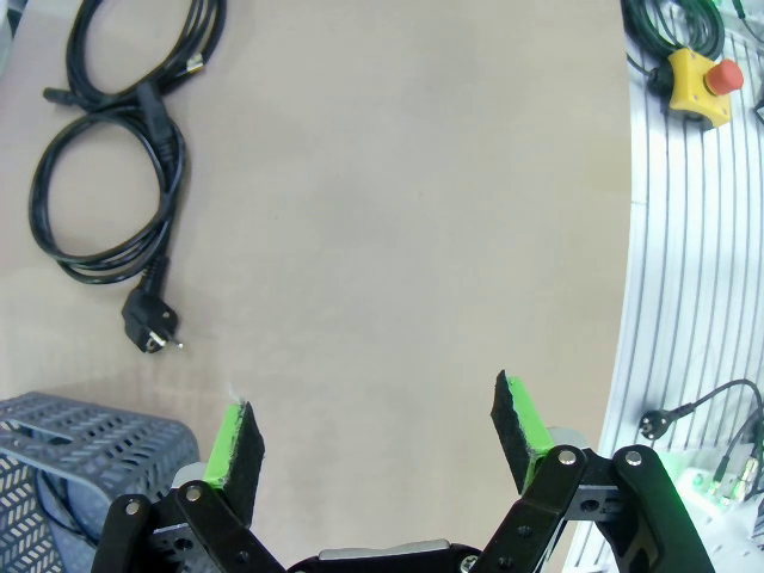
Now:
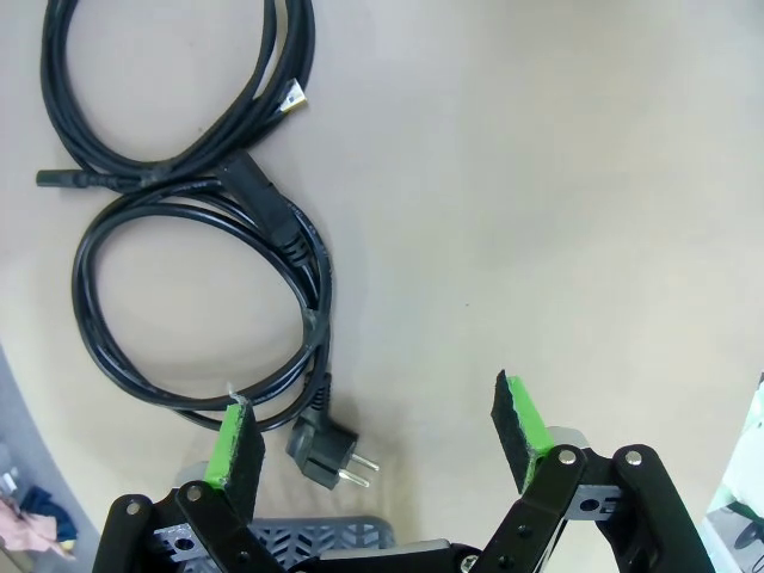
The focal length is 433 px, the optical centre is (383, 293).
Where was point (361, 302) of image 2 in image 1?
[202, 203]
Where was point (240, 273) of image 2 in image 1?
[136, 174]
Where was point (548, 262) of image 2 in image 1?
[343, 191]
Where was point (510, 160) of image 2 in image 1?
[322, 114]
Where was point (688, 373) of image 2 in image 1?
[500, 335]
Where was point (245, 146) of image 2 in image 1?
[161, 88]
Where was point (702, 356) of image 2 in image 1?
[517, 320]
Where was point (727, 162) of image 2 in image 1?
[532, 134]
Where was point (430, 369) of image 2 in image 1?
[241, 268]
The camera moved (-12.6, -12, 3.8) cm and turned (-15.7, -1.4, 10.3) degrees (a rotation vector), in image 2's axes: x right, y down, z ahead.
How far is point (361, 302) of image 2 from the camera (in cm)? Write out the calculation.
Same point in image 1: (202, 203)
Lens distortion: too large to triangulate
Estimated depth ≈ 22.6 cm
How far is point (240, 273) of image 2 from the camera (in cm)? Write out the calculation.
Same point in image 1: (136, 174)
Lens distortion: too large to triangulate
Estimated depth ≈ 22.1 cm
